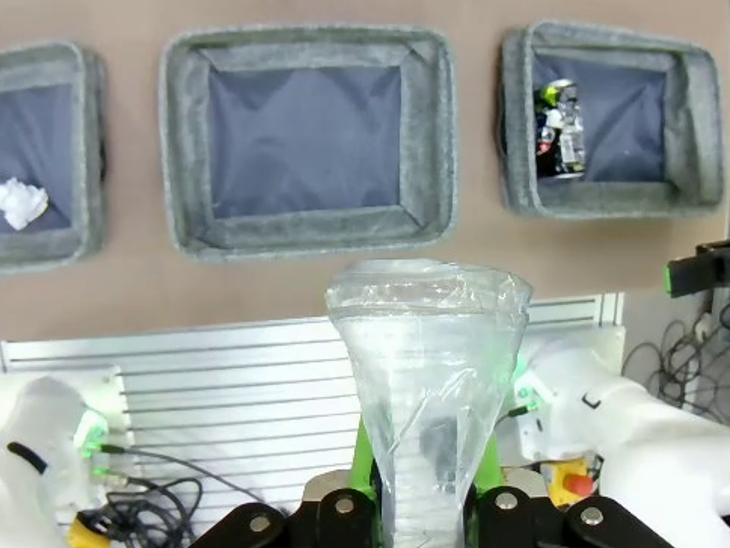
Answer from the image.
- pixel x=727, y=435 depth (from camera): 544 mm
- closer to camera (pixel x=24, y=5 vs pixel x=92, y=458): pixel x=24, y=5
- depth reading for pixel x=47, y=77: 506 mm
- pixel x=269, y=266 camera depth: 609 mm
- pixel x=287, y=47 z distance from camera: 543 mm
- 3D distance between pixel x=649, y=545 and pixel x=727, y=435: 619 mm
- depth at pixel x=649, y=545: 84 mm
